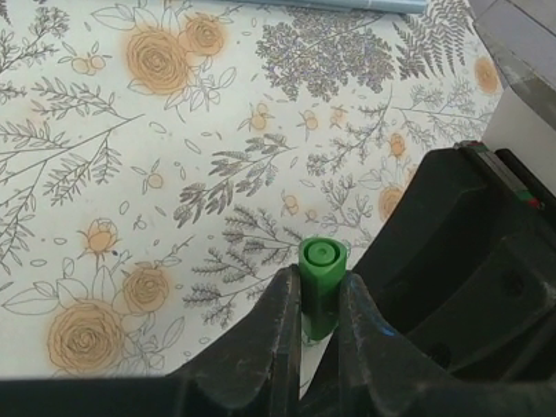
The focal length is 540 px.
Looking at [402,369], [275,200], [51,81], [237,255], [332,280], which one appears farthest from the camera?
[275,200]

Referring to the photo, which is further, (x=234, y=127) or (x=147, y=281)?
(x=234, y=127)

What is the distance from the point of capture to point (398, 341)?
9.3 centimetres

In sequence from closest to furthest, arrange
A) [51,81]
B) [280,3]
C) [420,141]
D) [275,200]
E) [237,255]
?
[51,81] → [237,255] → [275,200] → [280,3] → [420,141]

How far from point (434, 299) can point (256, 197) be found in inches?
7.98

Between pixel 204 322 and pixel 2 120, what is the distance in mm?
158

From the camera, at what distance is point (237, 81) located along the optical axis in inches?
14.90

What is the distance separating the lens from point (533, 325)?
14.6 cm

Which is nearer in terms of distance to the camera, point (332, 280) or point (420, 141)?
point (332, 280)

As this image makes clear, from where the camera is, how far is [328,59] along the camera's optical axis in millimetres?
430

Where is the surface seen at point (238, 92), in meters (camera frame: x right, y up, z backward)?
(-0.026, 0.080, -0.378)

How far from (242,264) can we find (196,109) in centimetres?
10.5

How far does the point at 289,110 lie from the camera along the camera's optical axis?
0.400 m

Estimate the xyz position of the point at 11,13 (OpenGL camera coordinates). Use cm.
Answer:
(-14.3, 10.5, -30.3)

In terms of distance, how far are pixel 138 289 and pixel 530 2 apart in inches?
10.07

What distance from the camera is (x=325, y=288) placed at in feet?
0.438

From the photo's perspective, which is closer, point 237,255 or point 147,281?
point 147,281

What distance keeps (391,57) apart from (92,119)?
27.1cm

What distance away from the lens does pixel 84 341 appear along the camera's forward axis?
296mm

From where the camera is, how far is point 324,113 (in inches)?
16.49

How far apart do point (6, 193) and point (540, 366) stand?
26.1cm

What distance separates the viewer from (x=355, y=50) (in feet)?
1.475

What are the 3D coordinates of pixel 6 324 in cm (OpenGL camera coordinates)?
(-13.4, -5.8, -27.7)
